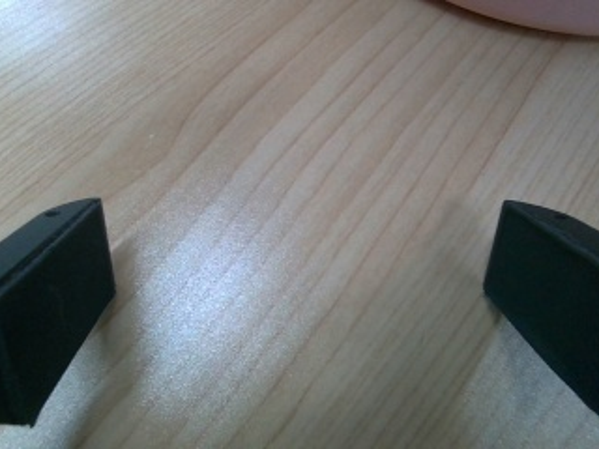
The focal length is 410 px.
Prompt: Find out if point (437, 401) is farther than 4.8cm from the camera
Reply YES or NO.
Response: YES.

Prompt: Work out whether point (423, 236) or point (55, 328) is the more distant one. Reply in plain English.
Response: My answer is point (423, 236).

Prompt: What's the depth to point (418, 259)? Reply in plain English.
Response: The depth is 10.8cm.

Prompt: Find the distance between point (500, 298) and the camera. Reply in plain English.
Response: Somewhere near 9.6cm.

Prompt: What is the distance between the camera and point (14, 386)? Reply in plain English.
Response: 5.8cm or so.

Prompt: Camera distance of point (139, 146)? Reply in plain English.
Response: Estimated at 11.5cm.

